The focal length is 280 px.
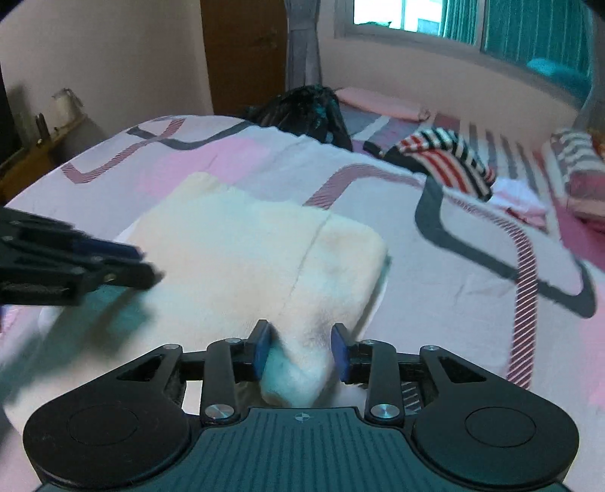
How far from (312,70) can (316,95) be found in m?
1.129

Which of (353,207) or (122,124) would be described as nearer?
(353,207)

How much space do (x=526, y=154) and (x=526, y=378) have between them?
1.569 metres

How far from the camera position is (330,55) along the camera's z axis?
1.474 metres

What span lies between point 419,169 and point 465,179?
0.125 m

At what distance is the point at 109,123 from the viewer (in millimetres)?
1596

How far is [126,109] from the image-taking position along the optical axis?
1.676 metres

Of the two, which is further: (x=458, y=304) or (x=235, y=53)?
(x=235, y=53)

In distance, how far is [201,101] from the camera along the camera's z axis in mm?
2191

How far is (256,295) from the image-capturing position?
0.500 ft

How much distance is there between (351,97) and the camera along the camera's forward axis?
1.388 m

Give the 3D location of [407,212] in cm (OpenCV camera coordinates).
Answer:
(9.0, -4.3, 23.2)

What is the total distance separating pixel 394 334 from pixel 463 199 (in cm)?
17.9

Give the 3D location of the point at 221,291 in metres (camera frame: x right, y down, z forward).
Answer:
(-0.047, 0.017, 0.156)

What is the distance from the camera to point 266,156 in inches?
11.81

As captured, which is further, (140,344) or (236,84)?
(236,84)

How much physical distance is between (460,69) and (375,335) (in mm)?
1765

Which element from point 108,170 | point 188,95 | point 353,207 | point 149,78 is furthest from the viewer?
point 188,95

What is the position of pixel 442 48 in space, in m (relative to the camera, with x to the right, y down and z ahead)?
(0.803, -1.237, 1.141)

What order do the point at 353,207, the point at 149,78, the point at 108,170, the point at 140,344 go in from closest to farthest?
the point at 140,344 → the point at 353,207 → the point at 108,170 → the point at 149,78

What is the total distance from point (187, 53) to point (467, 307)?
2.715 metres

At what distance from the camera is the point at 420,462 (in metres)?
0.040

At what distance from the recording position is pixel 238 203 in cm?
20.6
